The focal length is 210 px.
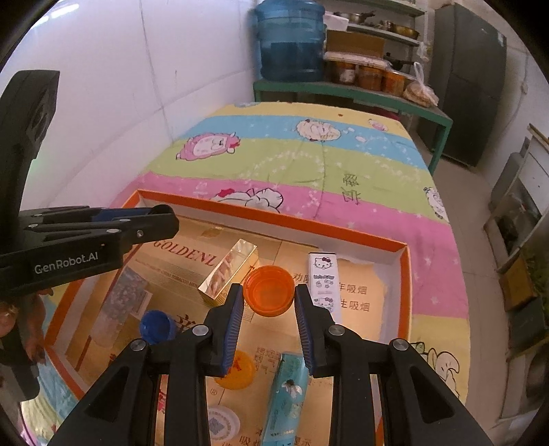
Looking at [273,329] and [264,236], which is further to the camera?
[264,236]

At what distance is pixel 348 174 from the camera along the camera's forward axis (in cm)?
26.9

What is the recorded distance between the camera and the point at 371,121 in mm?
404

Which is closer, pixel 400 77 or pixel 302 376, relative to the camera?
pixel 302 376

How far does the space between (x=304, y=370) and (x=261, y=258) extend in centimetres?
10.3

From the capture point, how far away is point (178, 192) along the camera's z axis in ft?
0.866

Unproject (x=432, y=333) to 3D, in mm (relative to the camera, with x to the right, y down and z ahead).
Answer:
(143, 87, 132)

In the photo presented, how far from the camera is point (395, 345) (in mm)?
64

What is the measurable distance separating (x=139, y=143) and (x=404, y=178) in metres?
0.451

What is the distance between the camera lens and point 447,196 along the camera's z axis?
100.0 centimetres

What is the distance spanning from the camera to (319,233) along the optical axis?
0.586 feet

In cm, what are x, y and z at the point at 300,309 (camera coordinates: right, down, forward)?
(1.4, 3.7, 9.8)

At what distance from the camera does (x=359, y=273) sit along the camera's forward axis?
172 mm

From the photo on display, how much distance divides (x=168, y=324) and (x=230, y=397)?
0.073 metres

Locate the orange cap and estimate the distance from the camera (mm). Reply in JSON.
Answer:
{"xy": [268, 295], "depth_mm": 122}

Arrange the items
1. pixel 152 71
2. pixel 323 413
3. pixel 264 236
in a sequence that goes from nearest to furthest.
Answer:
1. pixel 323 413
2. pixel 264 236
3. pixel 152 71

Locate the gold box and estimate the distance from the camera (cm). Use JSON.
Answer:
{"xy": [228, 273], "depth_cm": 16.0}

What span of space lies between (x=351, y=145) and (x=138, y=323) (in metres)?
0.388

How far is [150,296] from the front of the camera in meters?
0.164
